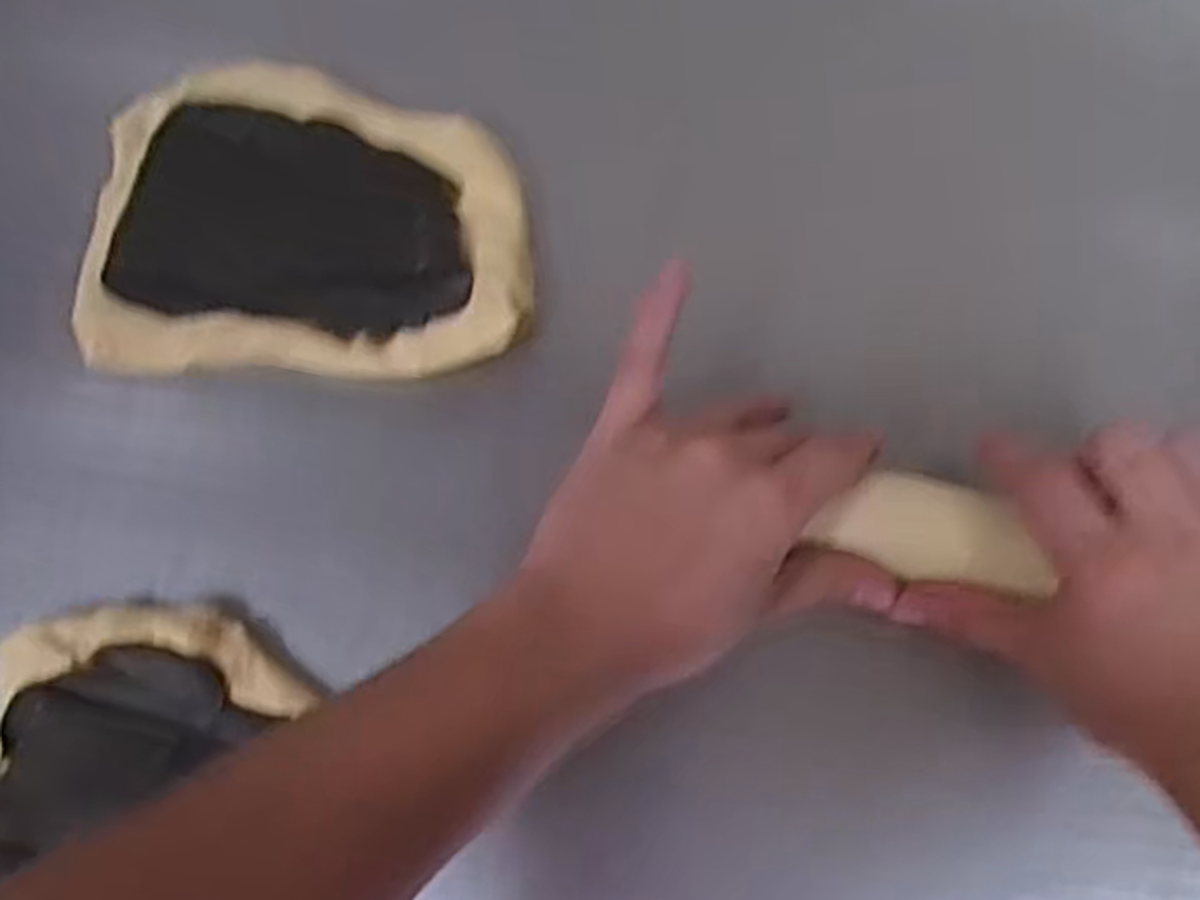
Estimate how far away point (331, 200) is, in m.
0.441
